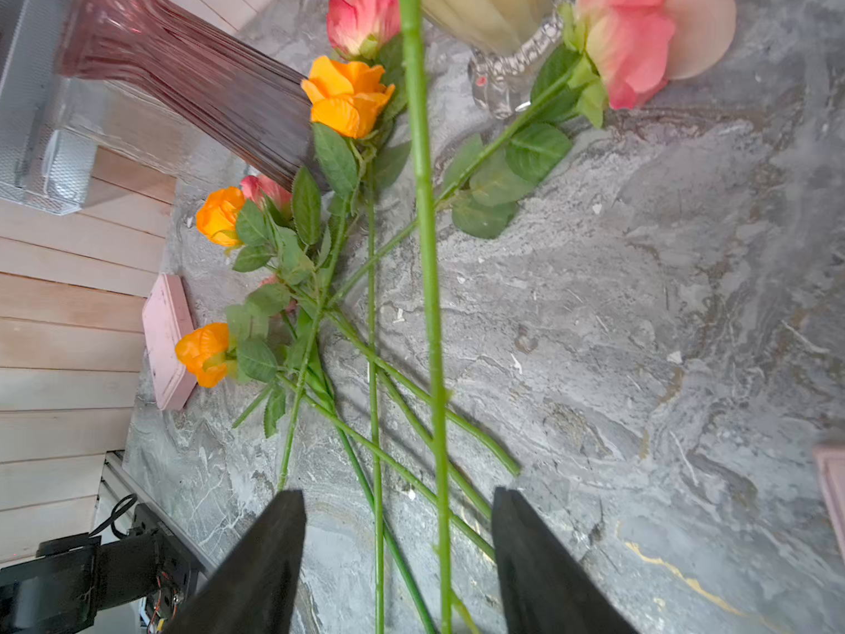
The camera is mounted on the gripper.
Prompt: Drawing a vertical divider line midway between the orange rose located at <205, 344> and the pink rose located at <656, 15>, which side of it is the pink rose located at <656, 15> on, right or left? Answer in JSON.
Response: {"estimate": "right"}

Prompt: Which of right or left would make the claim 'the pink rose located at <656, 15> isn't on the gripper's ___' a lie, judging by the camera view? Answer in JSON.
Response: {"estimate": "right"}

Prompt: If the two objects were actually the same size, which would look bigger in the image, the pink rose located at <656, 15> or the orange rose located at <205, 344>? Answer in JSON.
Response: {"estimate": "the pink rose"}

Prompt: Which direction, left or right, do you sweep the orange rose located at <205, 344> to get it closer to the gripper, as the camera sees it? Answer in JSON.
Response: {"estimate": "right"}

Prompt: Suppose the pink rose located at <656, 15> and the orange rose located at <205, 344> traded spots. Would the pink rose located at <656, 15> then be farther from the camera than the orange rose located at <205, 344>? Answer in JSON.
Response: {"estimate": "yes"}

